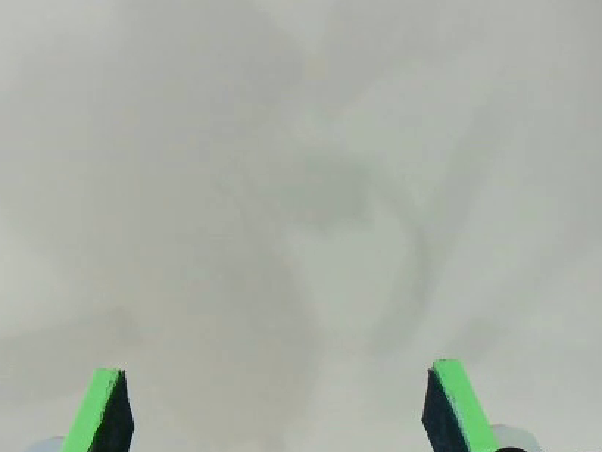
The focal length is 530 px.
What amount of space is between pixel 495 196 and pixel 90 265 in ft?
0.67

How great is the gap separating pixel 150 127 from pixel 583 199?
23.1cm

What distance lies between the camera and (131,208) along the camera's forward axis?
0.25m

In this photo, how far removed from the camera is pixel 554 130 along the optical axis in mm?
262

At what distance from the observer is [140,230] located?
0.812 feet

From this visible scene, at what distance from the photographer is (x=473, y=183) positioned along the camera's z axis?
0.853 ft

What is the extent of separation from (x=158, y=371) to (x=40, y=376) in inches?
2.54

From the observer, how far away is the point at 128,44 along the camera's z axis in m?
0.24

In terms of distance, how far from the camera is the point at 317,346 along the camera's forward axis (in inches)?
10.18

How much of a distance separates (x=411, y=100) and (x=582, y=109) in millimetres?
102

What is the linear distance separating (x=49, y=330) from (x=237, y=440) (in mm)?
112

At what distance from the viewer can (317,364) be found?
0.851ft

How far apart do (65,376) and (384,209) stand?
18.2 cm

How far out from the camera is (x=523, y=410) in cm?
27.2

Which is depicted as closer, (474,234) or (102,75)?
(102,75)

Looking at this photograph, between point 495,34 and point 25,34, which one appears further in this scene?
point 495,34

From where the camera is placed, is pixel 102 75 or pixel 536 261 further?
pixel 536 261

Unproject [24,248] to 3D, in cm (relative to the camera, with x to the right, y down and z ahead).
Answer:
(-13.8, 1.1, 24.3)

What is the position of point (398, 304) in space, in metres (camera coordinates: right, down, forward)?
(0.048, 0.039, 0.261)

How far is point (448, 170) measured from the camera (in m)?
0.26

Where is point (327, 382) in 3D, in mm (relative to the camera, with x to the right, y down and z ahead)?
(14, 78, 260)
